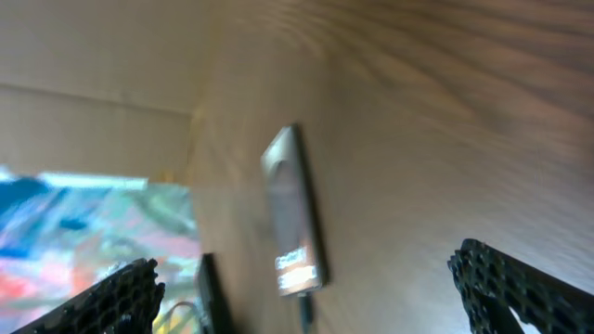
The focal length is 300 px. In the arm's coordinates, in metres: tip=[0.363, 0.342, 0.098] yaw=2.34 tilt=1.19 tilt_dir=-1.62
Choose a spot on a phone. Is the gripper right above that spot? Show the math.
Phone: at (302, 276)
Where the gripper would land: (481, 272)
Offset right in the image ~ -0.152 m
Offset up in the image ~ -0.007 m
Image right, in the arm's axes = (cos(yaw), sin(yaw)) = (cos(2.34), sin(2.34)) = (-0.696, 0.718)
Image up, in the arm's axes = (-sin(yaw), cos(yaw)) = (-0.718, -0.696)
Move = offset right * image right + offset up * image up = -0.152 * (-0.696, 0.718) + (-0.007) * (-0.718, -0.696) = (0.111, -0.104) m
Goal = tip + move = (0.363, 0.342) + (0.111, -0.104) = (0.474, 0.238) m
Distance to move = sqrt(0.111**2 + (-0.104)**2) = 0.152 m
Lined up (within 0.02 m)? 0.152 >= 0.02, so no
